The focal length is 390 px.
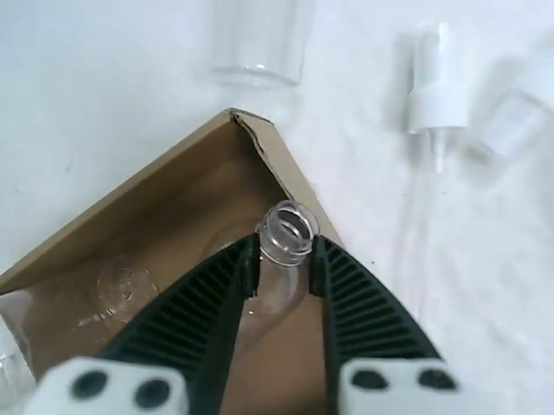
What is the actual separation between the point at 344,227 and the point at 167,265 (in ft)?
0.335

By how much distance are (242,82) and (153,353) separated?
152 millimetres

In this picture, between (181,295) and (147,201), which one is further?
(147,201)

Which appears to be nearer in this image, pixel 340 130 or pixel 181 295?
pixel 181 295

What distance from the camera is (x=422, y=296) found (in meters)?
0.187

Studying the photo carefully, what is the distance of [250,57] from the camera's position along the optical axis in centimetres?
20.0

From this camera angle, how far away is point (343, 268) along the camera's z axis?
11.9 centimetres

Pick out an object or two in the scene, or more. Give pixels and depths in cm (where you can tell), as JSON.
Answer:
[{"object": "cardboard box", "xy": [165, 194], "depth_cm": 20.2}, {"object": "bottle", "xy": [290, 226]}]

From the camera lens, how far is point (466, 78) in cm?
17.4

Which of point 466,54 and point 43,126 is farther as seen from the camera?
point 43,126

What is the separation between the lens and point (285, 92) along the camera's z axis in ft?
0.646

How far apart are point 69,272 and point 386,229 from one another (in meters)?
0.175

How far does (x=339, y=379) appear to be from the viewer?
0.078m

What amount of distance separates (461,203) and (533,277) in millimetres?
45

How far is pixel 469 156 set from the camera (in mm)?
177

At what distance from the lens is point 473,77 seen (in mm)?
173

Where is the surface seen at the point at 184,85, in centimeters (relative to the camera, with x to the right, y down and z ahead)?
(-5.5, -6.7, 21.2)

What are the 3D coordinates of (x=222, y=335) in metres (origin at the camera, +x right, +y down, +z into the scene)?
(-0.016, 0.033, 0.101)
